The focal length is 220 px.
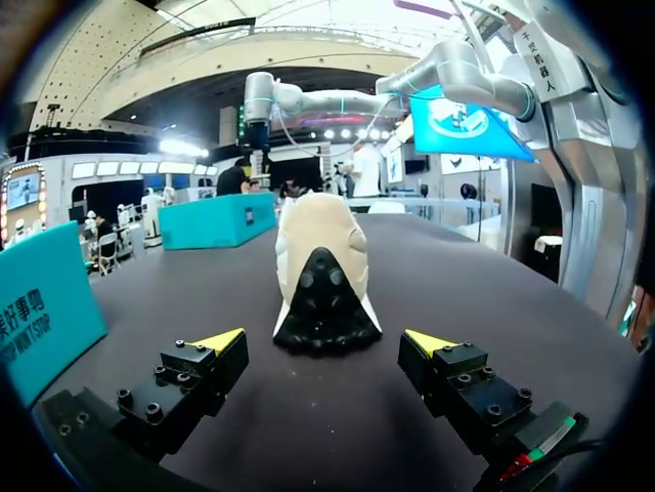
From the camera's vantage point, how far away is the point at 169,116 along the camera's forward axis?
419.4 centimetres

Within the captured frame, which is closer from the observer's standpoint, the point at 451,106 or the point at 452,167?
the point at 451,106

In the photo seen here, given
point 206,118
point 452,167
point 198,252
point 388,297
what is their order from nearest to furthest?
point 388,297, point 198,252, point 452,167, point 206,118

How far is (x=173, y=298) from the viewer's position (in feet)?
0.838

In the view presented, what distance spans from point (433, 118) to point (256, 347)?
1.819 m

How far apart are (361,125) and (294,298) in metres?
6.488

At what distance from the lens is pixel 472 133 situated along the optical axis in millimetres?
1175

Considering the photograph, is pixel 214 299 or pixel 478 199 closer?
pixel 214 299

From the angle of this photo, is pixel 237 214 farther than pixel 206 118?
No

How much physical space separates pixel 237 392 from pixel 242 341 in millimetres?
54

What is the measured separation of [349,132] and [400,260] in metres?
6.432

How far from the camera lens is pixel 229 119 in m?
5.196

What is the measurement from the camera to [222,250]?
0.518 metres

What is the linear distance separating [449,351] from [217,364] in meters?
0.098

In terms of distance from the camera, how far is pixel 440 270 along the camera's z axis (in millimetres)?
316

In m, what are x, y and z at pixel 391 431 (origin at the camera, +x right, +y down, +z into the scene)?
(0.038, 0.103, 0.088)

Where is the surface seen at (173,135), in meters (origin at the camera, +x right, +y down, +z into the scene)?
(-4.721, -3.579, 4.779)

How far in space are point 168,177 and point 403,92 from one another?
7.013 m

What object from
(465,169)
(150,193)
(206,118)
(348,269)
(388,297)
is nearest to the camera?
(348,269)

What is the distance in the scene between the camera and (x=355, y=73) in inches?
162.60

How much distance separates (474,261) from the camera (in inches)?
13.26

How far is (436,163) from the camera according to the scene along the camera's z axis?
4286 millimetres

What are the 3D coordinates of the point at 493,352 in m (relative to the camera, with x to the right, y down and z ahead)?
(0.143, 0.086, 0.127)
